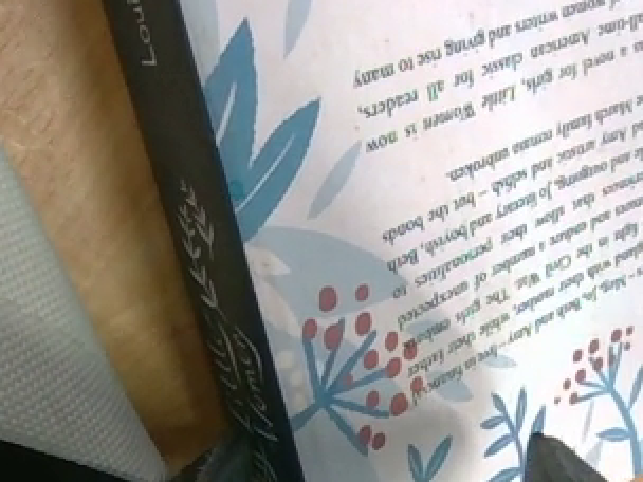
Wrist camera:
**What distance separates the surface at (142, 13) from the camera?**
12.1 cm

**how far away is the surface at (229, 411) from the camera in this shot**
14.8 cm

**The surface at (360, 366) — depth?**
13.8 cm

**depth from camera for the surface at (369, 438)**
14.1 cm

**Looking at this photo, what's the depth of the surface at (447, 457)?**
15.1 cm

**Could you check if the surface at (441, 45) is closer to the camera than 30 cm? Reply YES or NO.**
YES

